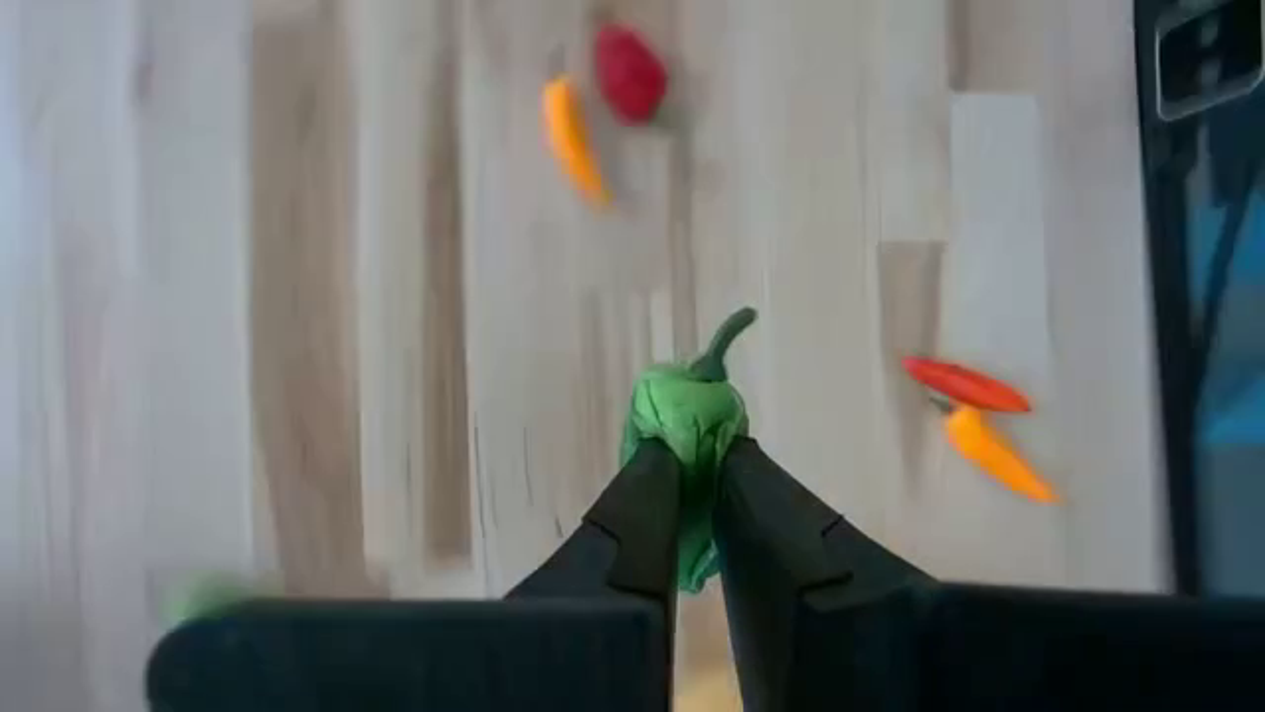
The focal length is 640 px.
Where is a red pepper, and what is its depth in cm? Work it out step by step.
Position in the image: (963, 384)
Opposite edges: (904, 365), (1028, 406)
Size in pixels = √((1028 − 904)² + (406 − 365)²) = 131 px
True size ≈ 5.6 cm
Depth = focal length × true size ÷ size in pixels = 640 × 5.6 ÷ 131 = 27.4 cm
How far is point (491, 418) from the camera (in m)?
0.27
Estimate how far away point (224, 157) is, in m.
0.26
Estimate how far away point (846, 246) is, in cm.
28.4
